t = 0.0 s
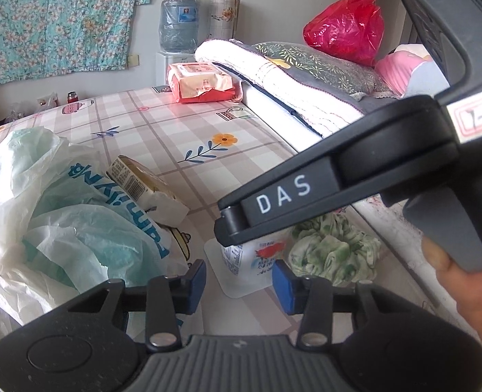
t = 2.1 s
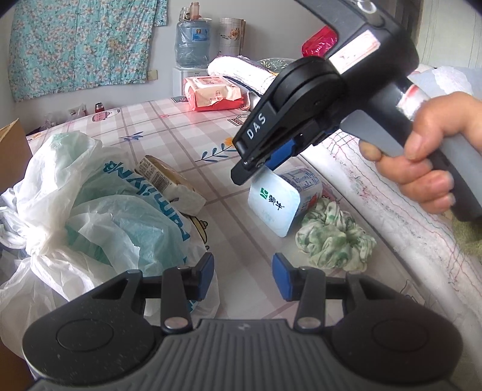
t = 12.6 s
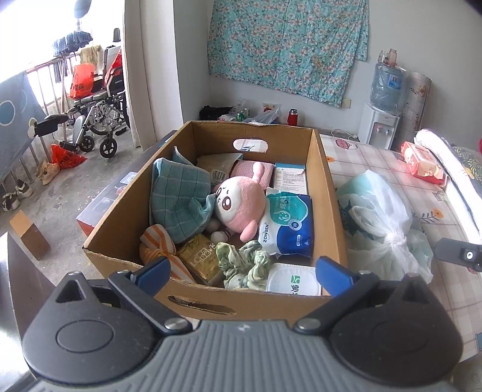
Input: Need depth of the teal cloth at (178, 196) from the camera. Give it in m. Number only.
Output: 0.37
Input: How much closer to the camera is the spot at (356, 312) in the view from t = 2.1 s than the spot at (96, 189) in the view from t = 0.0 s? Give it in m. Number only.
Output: 0.10
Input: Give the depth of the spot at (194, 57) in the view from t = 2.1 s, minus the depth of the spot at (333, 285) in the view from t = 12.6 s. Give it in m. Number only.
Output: 1.27
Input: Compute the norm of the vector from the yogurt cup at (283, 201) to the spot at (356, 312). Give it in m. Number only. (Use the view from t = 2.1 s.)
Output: 0.15
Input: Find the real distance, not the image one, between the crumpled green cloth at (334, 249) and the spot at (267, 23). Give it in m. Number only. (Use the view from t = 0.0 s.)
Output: 2.12
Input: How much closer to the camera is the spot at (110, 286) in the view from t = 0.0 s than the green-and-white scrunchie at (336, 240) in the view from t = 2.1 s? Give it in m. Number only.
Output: 0.11
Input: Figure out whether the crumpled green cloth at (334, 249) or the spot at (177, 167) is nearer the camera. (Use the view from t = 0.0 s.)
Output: crumpled green cloth at (334, 249)
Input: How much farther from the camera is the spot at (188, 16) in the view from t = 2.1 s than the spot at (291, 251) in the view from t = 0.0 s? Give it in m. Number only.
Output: 0.97
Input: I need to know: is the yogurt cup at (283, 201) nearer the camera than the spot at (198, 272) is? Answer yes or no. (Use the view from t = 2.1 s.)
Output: No.
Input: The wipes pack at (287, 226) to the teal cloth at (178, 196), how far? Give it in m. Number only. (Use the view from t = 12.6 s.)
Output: 0.18
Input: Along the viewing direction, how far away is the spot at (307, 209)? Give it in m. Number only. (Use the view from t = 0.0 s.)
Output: 0.07
